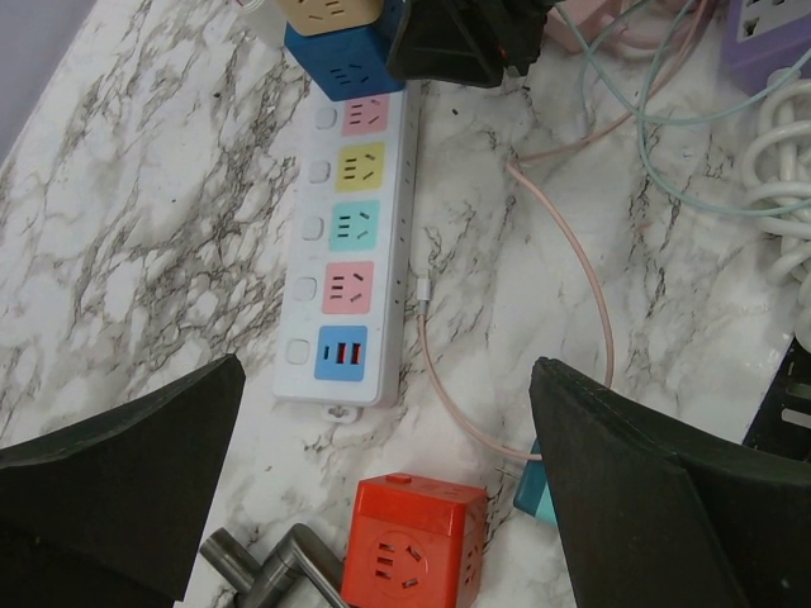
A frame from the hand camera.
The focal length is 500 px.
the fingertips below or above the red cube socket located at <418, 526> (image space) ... above
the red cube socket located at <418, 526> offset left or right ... 0.011 m to the right
